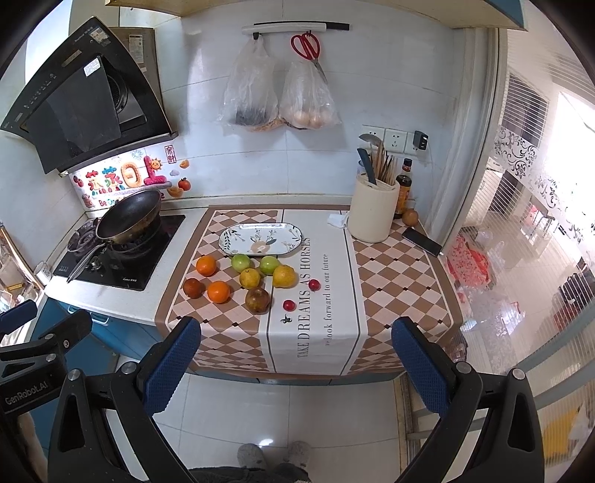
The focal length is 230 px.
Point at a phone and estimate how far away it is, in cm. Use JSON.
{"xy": [409, 233], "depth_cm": 77.7}
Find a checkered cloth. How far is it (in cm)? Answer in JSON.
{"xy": [399, 284], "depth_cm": 62.5}
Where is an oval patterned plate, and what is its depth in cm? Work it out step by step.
Location: (248, 239)
Opposite edges: (219, 240), (302, 238)
Span in the image = √((302 - 219)² + (240 - 238)²) = 83 px
Real span ≈ 27.8 cm
Depth = focal length × real span / span in the image = 230 × 27.8 / 83 = 77.0 cm
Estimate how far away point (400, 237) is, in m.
0.77
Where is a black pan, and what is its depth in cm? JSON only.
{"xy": [133, 213], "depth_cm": 77.8}
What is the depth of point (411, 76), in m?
0.53
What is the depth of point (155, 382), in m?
0.06
